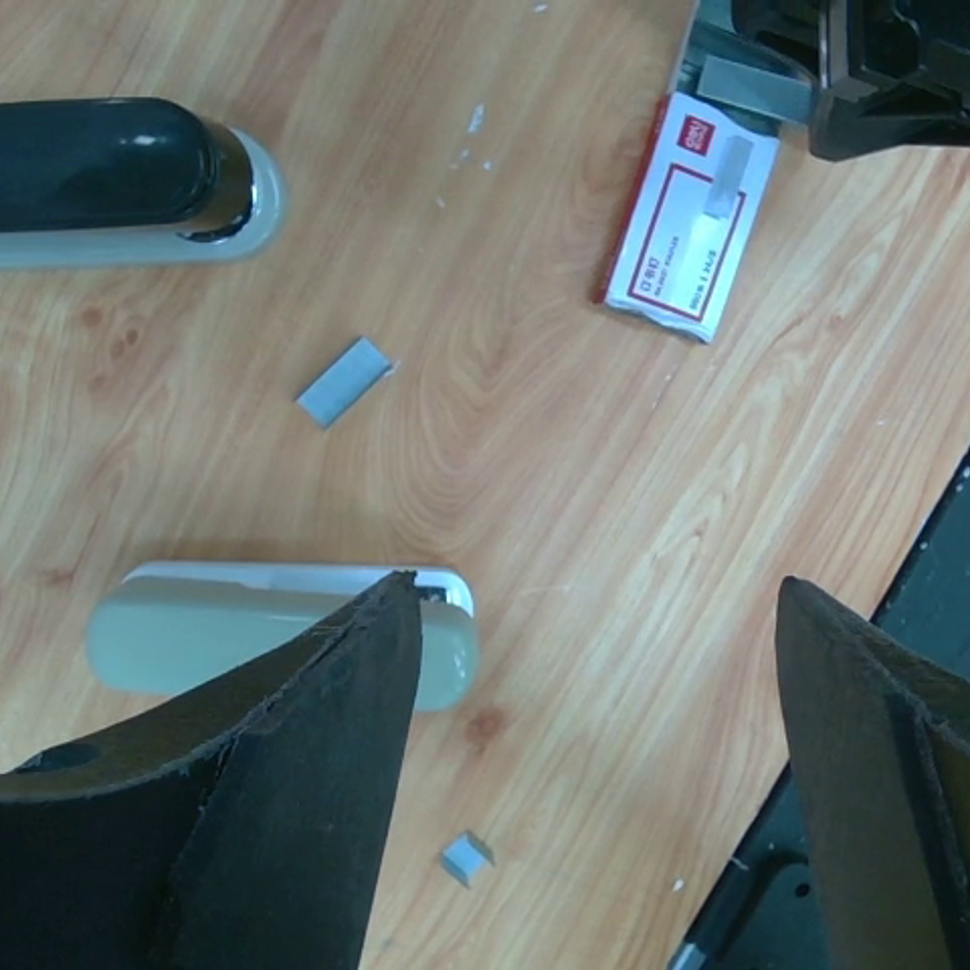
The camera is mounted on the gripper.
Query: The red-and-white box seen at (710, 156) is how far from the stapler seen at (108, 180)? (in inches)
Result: 6.5 inches.
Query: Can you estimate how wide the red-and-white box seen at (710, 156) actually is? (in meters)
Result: 0.039 meters.
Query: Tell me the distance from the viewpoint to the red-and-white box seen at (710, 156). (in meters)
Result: 0.269 meters.
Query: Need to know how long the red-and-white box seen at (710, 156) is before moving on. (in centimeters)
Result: 6.7 centimeters.
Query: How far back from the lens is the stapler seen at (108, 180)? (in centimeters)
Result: 19.0 centimeters.
